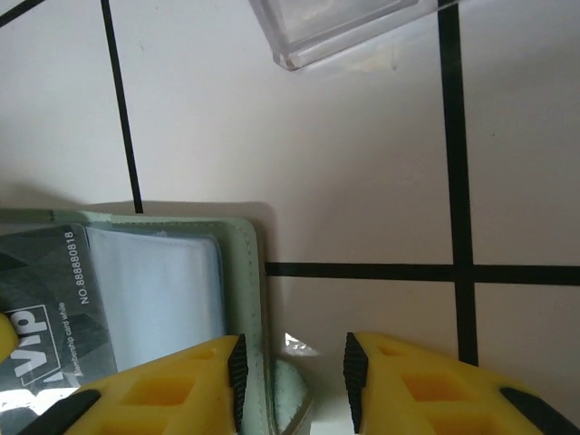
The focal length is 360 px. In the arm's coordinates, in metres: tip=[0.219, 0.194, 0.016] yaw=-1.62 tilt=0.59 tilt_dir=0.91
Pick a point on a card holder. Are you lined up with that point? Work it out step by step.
Card holder: at (278, 398)
Where the gripper would land: (308, 343)
Offset right in the picture ≈ -0.010 m
Offset up in the picture ≈ -0.020 m
Picture right, in the arm's axes = (cos(yaw), sin(yaw)) = (cos(-1.62), sin(-1.62)) = (-0.049, -0.999)
Picture up, in the arm's axes = (-sin(yaw), cos(yaw)) = (0.999, -0.049)
Move = offset right · picture right + offset up · picture up = -0.010 · (-0.049, -0.999) + (-0.020) · (0.999, -0.049) = (-0.019, 0.011) m
New position = tip + move = (0.219, 0.194) + (-0.019, 0.011) = (0.200, 0.205) m
Distance to move = √((-0.019)² + 0.011²) = 0.022 m
Lined up (within 0.02 m)? 0.022 ≥ 0.02, so no
